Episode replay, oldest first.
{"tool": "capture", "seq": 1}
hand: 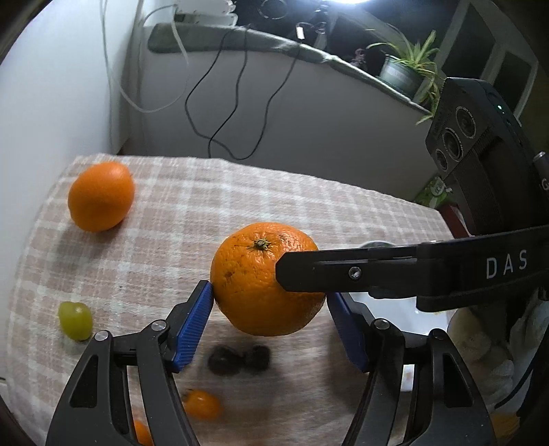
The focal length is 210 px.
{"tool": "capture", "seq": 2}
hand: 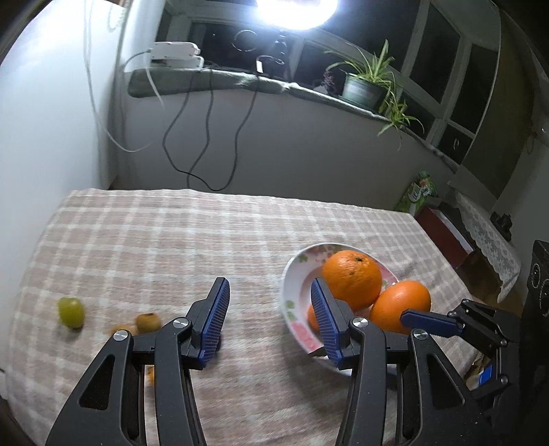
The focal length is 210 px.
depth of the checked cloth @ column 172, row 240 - 25.3 centimetres.
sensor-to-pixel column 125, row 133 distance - 45.6 centimetres.
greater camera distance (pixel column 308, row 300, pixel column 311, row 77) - Pixel column 311, row 77.
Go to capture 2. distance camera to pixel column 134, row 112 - 42.1 centimetres.
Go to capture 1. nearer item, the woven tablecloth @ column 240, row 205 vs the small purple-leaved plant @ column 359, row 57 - The woven tablecloth.
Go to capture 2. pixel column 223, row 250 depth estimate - 26.5 centimetres.
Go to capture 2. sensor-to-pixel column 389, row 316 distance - 16.8 centimetres.
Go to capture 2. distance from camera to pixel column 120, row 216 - 25.4 centimetres.
